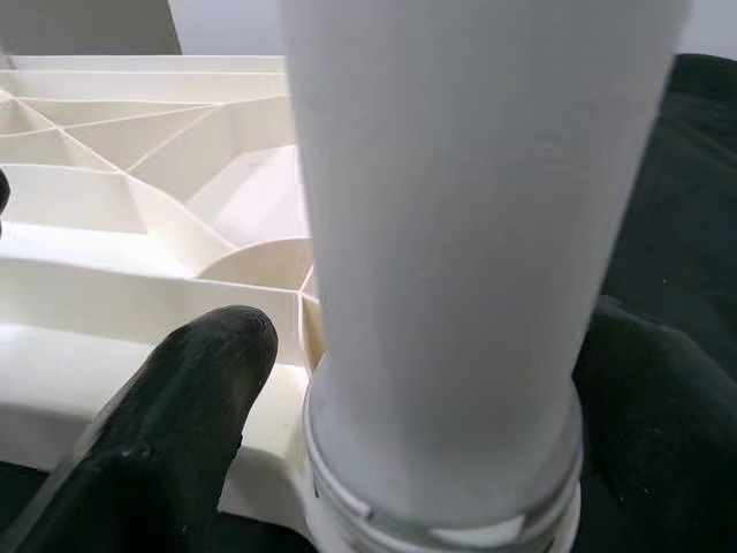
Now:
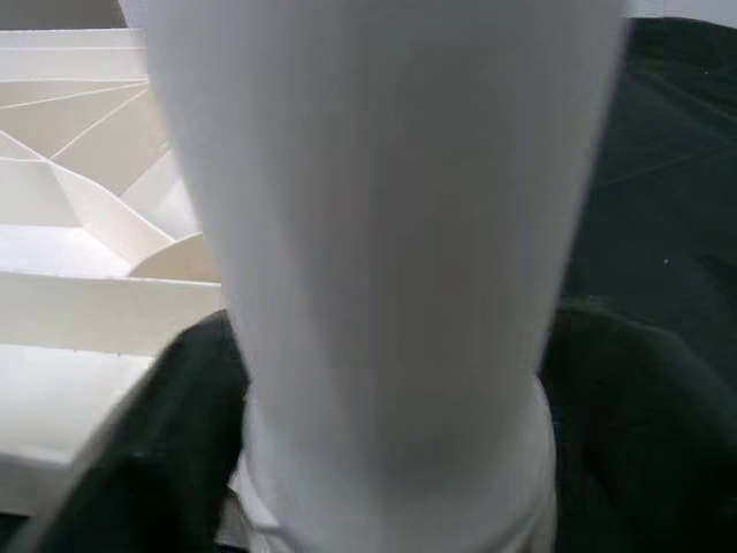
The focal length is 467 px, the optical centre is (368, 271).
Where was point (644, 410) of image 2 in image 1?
on the gripper
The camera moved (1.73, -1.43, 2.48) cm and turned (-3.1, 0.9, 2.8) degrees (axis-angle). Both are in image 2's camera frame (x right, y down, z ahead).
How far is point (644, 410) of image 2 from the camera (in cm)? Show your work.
In image 1: it moves with the camera, so can't triangulate
Depth by eye: about 6.3 cm
